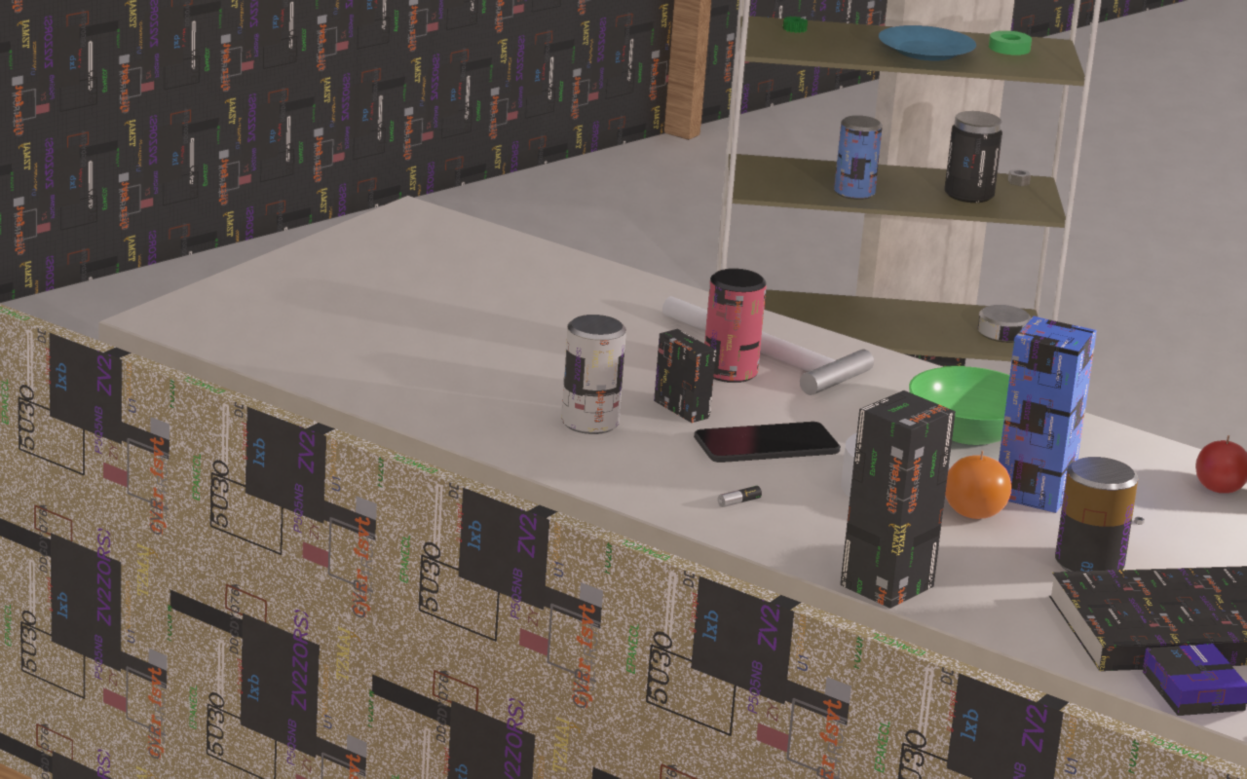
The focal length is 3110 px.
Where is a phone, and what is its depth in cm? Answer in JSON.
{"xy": [767, 441], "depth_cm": 348.9}
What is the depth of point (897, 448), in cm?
309.5
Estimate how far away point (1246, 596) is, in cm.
317.7
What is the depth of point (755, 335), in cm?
363.4
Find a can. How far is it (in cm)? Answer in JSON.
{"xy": [1096, 515], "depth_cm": 321.9}
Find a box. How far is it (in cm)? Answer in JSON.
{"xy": [896, 498], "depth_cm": 311.3}
